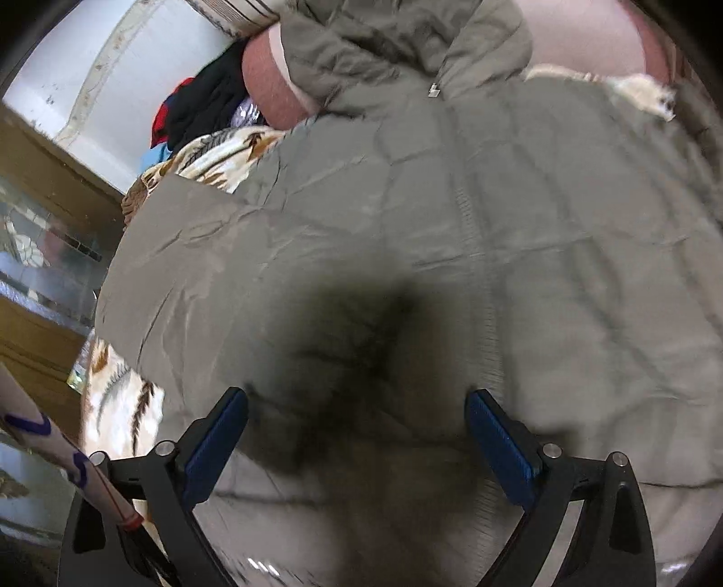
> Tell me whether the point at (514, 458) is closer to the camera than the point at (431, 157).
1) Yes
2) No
1
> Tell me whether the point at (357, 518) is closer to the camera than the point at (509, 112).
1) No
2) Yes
2
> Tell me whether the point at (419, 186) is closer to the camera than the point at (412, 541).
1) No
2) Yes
1
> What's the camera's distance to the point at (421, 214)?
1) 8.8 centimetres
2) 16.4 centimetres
2
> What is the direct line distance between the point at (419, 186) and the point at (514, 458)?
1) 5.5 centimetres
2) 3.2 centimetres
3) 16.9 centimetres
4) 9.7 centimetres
3
